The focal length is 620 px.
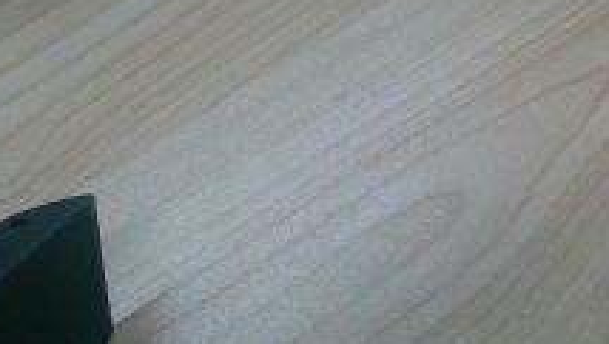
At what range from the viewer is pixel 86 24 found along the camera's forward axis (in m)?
0.18

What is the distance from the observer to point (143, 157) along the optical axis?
158mm

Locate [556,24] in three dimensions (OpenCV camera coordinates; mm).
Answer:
(75, -44, 178)

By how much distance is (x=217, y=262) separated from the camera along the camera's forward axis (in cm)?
14.3

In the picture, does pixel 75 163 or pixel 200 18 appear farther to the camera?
pixel 200 18

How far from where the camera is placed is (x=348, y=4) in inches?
7.30

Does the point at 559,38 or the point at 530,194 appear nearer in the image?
the point at 530,194

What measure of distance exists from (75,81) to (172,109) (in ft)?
0.10

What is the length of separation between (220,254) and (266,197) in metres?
0.02

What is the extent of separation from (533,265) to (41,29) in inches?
5.91

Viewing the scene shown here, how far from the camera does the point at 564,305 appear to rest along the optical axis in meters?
0.13

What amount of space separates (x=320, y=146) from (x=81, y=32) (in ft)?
0.26

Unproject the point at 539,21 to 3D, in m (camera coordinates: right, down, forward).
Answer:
(0.070, -0.045, 0.179)

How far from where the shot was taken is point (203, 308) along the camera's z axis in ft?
0.45

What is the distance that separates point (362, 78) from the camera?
0.17m

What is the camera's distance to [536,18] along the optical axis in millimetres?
180

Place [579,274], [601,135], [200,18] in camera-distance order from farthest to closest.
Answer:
1. [200,18]
2. [601,135]
3. [579,274]

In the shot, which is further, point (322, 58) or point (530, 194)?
point (322, 58)

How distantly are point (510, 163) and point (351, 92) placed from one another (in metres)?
0.05

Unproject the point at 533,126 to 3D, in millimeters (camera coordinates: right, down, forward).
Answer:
(61, -12, 159)

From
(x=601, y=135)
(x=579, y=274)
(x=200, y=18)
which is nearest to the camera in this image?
(x=579, y=274)

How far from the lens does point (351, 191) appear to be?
0.15 meters

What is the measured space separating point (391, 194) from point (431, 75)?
0.04 m
